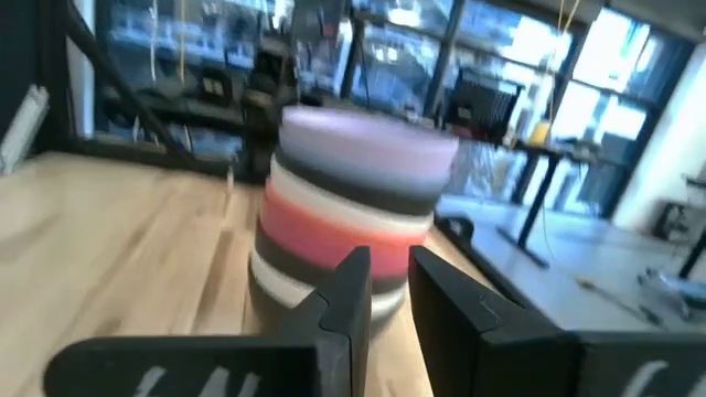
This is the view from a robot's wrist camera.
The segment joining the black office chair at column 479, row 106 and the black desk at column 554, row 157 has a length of 92 cm.
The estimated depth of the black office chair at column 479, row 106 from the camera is 247 cm.
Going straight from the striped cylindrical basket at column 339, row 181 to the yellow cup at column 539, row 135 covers 320 cm.
